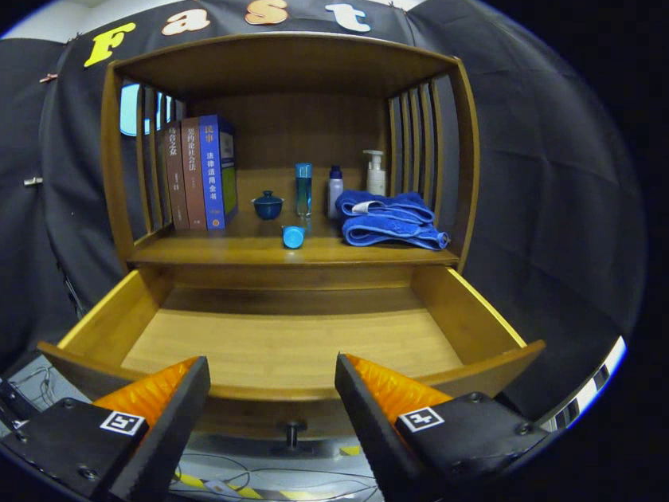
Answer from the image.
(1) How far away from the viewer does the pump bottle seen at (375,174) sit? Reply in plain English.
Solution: Seen from the camera, the pump bottle seen at (375,174) lies at a depth of 574 mm.
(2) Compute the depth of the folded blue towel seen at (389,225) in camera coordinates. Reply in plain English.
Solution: The folded blue towel seen at (389,225) lies at roughly 391 mm from the camera.
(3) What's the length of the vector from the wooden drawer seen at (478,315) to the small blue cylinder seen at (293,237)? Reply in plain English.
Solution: Straight-line distance, the wooden drawer seen at (478,315) to the small blue cylinder seen at (293,237): 293 mm.
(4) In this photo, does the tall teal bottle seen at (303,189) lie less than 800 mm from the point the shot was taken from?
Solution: Yes
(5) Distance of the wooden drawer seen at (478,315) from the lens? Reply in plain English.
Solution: In camera coordinates, the wooden drawer seen at (478,315) has a depth of 296 mm.
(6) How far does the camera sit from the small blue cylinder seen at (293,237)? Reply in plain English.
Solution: The small blue cylinder seen at (293,237) is at a depth of 380 mm.
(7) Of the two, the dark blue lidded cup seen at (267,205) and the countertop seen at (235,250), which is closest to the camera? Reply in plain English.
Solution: Comparing the dark blue lidded cup seen at (267,205) with the countertop seen at (235,250), the nearer to the camera is the countertop.
